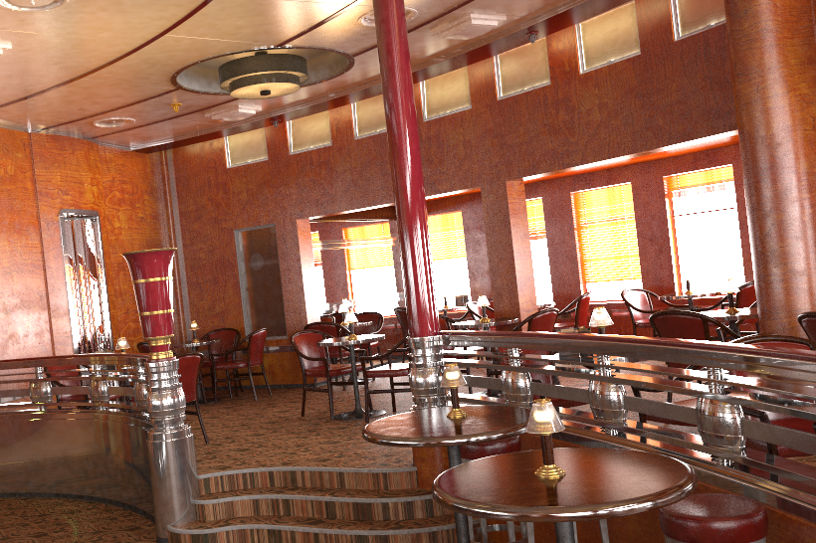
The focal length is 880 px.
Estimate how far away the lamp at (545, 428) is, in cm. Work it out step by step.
Edges: (545, 398), (544, 481)
Physical size ~ 27.8 cm
Size in pixels = sqrt((545 - 544)**2 + (481 - 398)**2) = 83 px
Depth = focal length * physical size / size in pixels = 880 * 27.8 / 83 = 294.7 cm
